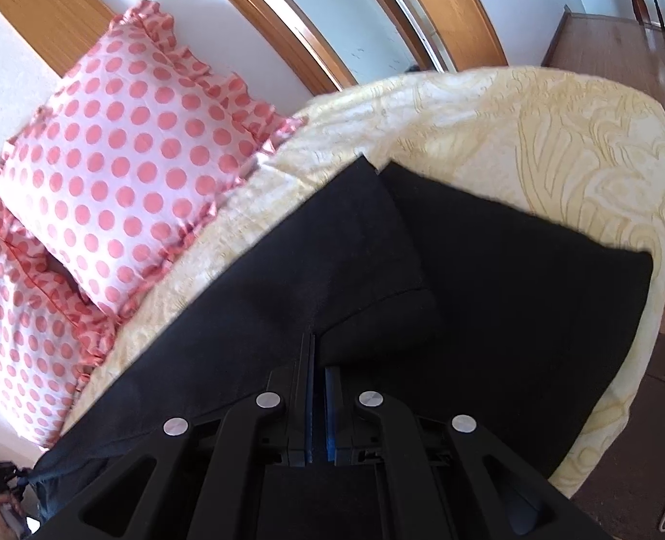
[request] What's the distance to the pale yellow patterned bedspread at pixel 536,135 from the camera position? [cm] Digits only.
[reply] 13.7
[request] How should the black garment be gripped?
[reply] Pinch a raised fold or edge of the fabric gently, without catching the cover beneath it.
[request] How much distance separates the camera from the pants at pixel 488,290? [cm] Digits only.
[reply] 10.7
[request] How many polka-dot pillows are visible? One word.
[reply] Two
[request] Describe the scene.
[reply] A black garment lies partly folded on a pale yellow patterned cover, with a dark gripper reaching over it. Ruffled pillows with pink polka dots are on the left. Wood-trimmed doors or panels and a brown floor are visible in the background.
